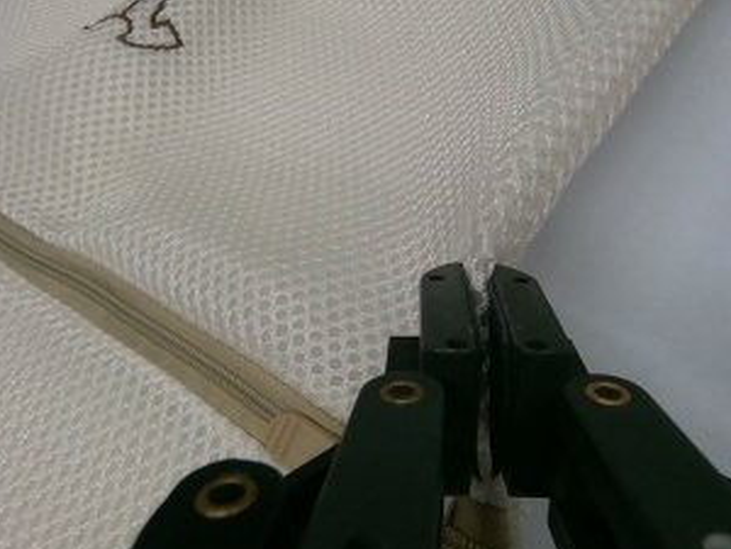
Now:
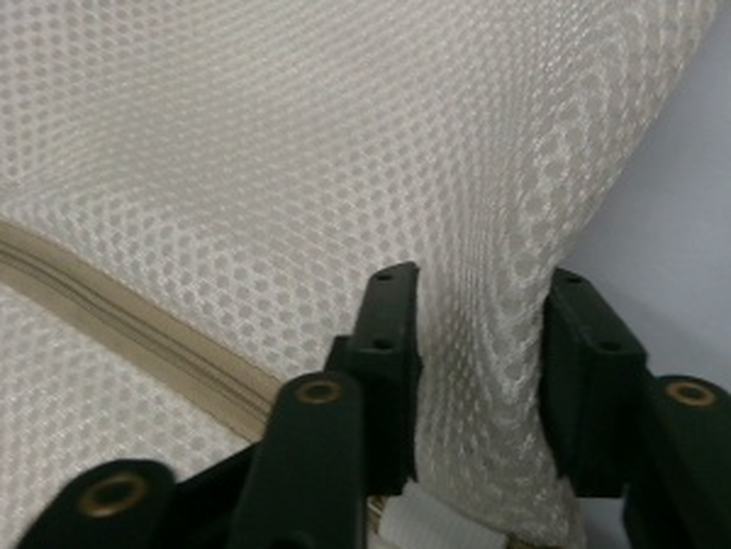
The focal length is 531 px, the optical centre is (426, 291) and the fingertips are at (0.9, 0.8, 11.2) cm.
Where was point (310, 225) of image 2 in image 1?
[316, 247]
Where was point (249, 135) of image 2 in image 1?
[264, 184]
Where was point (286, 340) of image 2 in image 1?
[297, 346]
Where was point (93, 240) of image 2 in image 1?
[136, 262]
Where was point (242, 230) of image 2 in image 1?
[257, 249]
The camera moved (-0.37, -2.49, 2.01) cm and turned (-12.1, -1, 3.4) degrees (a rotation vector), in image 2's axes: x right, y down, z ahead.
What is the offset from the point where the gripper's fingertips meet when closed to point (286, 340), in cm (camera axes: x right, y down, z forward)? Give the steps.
In image 1: (297, 346)
Lens distortion: small
With the camera's turn undone = (297, 346) rotated by (12.1, 1, -3.4) degrees = (307, 241)
Parallax in y = 241 - 340 = -99 px
Pixels from centre = 241 - 291 = -50 px
Depth = (focal length × move down - pixels from centre × move ahead) / parallax = (531 × (-2.49) - (-50) × 2.01) / (-99) = (-1322.19 - (-100.5)) / (-99) = -1221.69 / (-99) = 12.3 cm
Right of the camera = (x - centre x) × depth / focal length = (286 - 426) × 12.3 / 531 = -3.2 cm
Down from the camera = (y - centre y) × depth / focal length = (340 - 291) × 12.3 / 531 = 1.1 cm
Offset = (right, down, depth) - fingertips = (-3.2, 1.1, 12.3) - (0.9, 0.8, 11.2) = (-4.1, 0.3, 1.1) cm
Would the fingertips close on that exact spot? maybe
